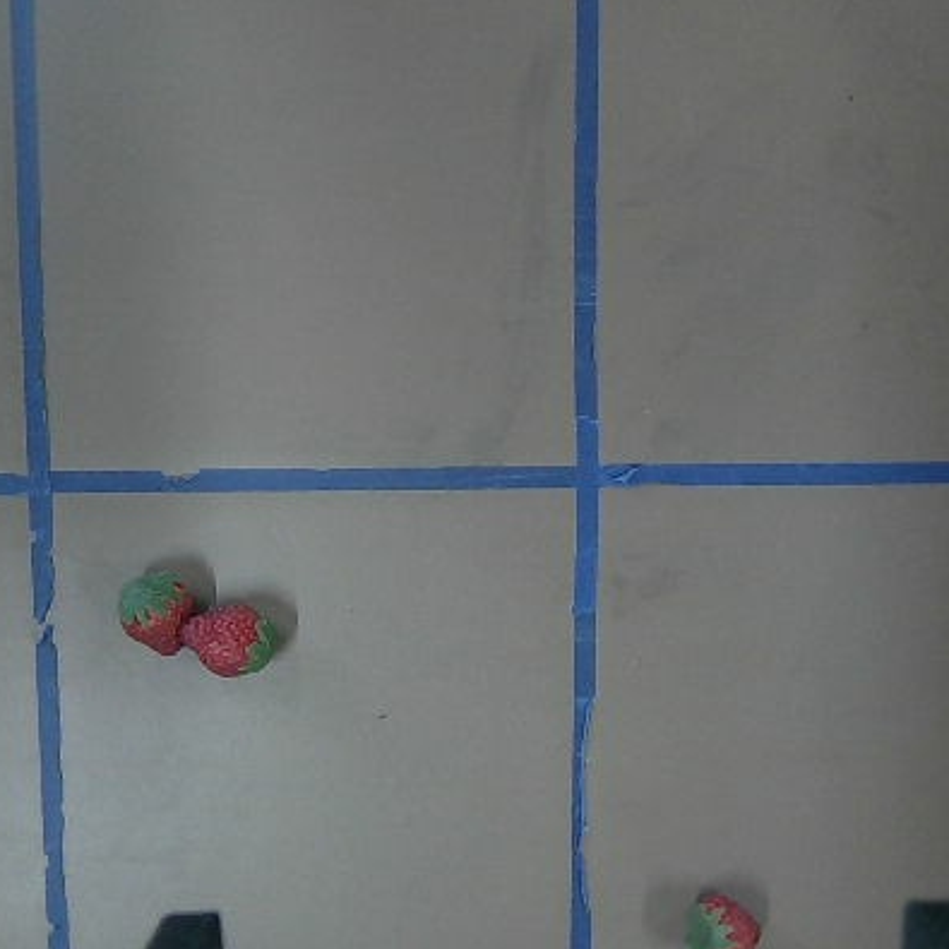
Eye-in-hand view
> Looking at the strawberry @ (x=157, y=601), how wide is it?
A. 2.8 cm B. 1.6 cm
A
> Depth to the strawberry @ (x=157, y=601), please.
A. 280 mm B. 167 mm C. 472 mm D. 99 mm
C
